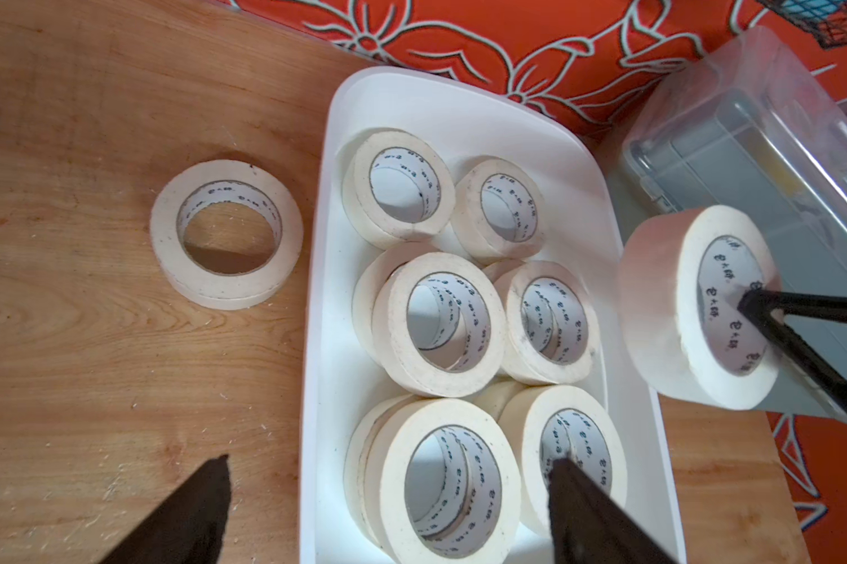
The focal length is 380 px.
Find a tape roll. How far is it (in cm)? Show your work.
Position in the image: (695, 256)
Endpoints: (699, 209), (699, 402)
Span in the image = 402 - 209 = 193 px
Actual span ~ 11.0 cm
Distance from the camera = focal length * actual span / span in the image = 380 * 11.0 / 193 = 21.7 cm
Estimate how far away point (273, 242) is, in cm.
35.8
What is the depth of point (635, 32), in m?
0.467
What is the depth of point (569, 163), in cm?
43.9
